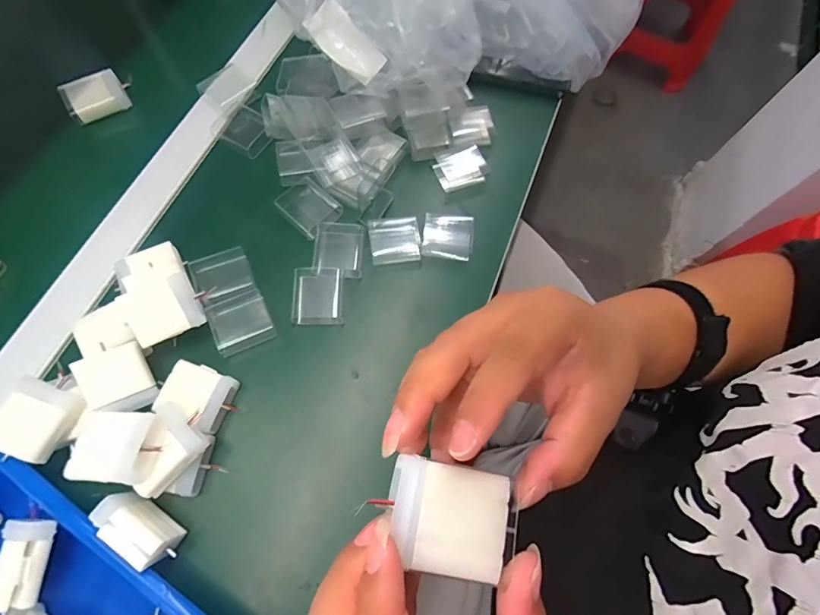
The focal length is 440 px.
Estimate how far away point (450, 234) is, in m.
0.380
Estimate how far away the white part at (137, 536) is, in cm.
28.2
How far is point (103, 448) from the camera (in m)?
0.268
